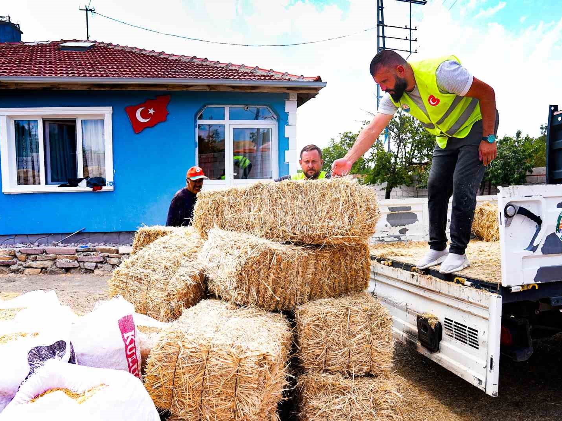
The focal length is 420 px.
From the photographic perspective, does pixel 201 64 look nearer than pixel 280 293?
No

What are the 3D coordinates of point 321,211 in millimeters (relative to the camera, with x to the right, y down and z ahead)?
(292, 10, 2997)

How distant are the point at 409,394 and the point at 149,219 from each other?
7.37 m

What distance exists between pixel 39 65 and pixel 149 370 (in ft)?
31.3

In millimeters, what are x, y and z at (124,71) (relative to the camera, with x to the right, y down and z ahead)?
(-3429, -3049, 9296)

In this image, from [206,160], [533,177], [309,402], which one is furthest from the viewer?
[533,177]

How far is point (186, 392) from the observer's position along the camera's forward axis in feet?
7.30

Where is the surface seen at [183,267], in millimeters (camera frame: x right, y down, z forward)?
(-846, 494, 3656)

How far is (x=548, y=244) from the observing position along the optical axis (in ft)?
8.91

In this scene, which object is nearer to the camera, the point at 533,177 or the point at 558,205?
the point at 558,205

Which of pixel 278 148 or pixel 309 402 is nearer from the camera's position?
pixel 309 402

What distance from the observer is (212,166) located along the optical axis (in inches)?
381

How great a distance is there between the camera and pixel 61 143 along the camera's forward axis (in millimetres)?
9458

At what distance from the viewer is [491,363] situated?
8.58 ft

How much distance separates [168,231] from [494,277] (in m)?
3.59

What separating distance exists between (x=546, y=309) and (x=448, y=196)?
3.83 feet

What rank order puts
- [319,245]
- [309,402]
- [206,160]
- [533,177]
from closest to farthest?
[309,402] < [319,245] < [206,160] < [533,177]

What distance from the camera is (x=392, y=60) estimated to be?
3249 millimetres

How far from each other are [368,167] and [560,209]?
580 inches

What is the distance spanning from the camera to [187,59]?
11.1 m

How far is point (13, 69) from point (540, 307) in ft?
33.8

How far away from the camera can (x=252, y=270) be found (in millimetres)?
2805

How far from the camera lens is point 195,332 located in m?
2.36
